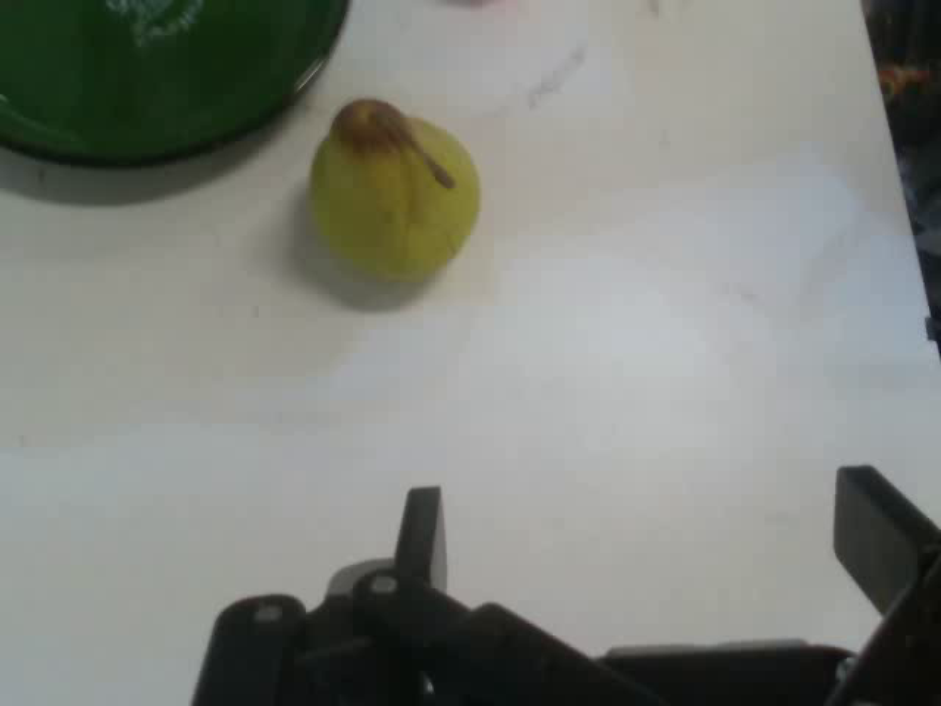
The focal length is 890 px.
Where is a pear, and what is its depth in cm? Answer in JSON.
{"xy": [393, 190], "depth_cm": 37.0}
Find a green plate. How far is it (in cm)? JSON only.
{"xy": [133, 74], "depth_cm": 44.3}
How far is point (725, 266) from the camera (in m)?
0.466
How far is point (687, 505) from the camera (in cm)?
43.1
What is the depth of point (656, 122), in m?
0.483
